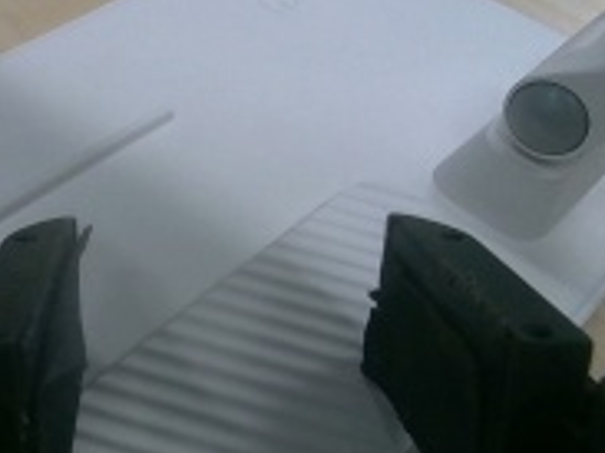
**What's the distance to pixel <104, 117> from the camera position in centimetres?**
14.2 centimeters

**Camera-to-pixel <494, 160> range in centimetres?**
13.8 centimeters

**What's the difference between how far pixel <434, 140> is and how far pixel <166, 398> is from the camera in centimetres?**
5.4 centimeters

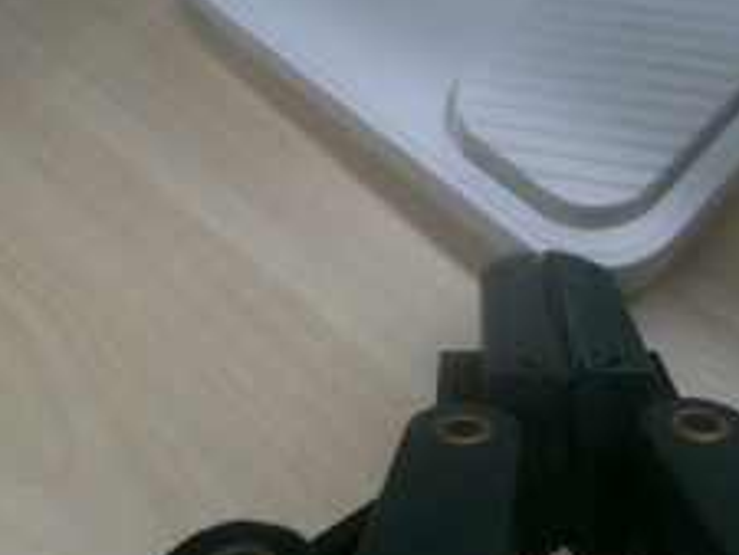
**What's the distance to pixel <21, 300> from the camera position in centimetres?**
14.2 centimeters

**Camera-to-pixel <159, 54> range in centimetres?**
15.7 centimeters

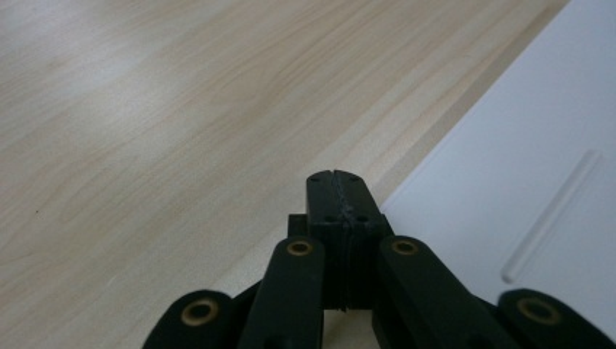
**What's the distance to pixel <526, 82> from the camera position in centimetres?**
13.4 centimeters

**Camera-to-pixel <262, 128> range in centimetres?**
13.3 centimeters

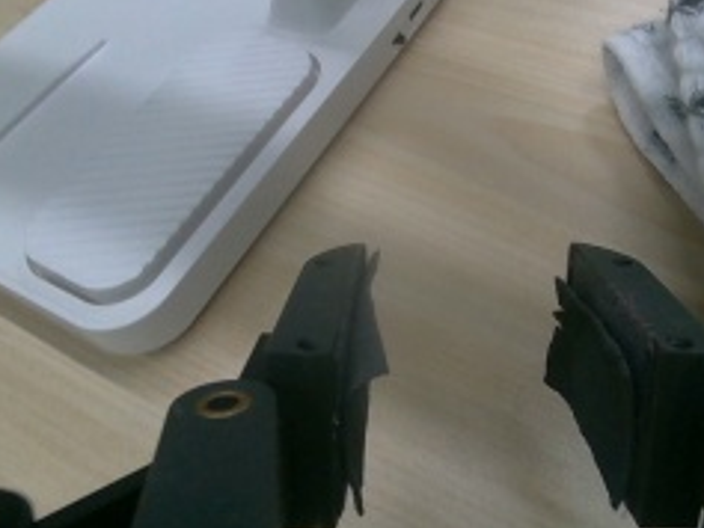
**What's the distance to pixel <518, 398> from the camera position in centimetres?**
14.2 centimeters

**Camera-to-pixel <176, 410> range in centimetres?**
6.8 centimeters

